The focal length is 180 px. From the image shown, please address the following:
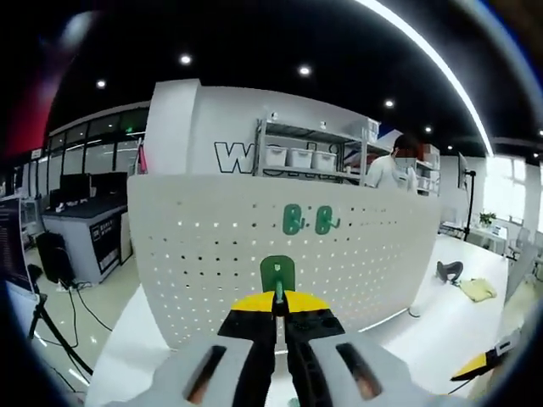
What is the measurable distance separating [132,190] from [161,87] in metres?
2.79

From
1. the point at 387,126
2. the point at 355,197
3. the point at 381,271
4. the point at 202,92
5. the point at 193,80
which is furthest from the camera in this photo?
the point at 387,126

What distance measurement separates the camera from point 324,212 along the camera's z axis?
0.859 ft

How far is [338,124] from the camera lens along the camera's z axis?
2854 millimetres

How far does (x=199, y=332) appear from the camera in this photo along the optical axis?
0.841 feet

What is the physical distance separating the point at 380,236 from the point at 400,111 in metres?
3.98

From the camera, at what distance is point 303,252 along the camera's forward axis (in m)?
0.27

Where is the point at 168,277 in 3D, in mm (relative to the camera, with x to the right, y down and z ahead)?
(-167, 109, 227)

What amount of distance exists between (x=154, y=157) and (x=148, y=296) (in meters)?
2.42

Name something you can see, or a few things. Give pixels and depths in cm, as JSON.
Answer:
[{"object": "green hook", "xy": [277, 273], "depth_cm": 12.0}, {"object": "upright white pegboard", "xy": [221, 246], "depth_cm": 23.7}]

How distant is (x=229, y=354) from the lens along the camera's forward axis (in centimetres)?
4.8

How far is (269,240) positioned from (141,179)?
0.671 feet

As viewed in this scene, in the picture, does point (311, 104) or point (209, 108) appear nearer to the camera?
point (209, 108)

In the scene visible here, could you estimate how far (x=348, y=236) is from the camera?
0.28 metres

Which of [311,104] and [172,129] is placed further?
[311,104]

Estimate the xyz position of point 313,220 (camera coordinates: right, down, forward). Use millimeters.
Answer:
(55, 20, 260)

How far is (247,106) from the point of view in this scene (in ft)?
7.99

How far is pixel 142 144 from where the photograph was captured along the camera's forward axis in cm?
182.9
